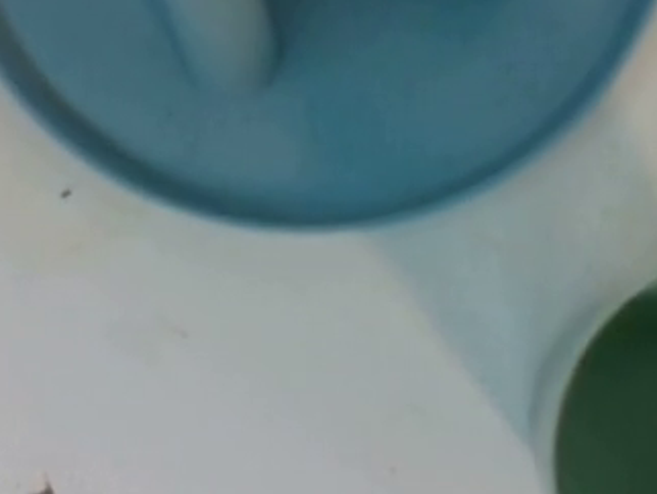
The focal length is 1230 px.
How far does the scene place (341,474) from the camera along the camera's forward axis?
1.032 ft

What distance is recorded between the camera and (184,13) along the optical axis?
233 millimetres

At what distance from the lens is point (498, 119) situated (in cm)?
31.3

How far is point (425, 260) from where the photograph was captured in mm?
315

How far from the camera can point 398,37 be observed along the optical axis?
31.4 centimetres

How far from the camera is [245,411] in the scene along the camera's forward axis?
1.034 feet

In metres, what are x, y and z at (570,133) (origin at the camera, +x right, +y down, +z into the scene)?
(0.062, -0.029, 0.315)

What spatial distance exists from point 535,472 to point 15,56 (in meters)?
0.169

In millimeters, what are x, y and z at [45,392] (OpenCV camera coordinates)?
(-71, 37, 315)

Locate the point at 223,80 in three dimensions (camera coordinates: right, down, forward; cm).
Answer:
(-2.5, -4.0, 29.6)

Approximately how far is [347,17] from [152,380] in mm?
105

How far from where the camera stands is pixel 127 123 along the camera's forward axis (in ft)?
1.031

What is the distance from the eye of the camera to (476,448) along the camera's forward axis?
0.315 meters

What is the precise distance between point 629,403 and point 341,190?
0.090 m

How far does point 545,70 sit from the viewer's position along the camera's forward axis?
0.313 m

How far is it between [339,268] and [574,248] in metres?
0.060

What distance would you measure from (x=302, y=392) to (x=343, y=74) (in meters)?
0.082
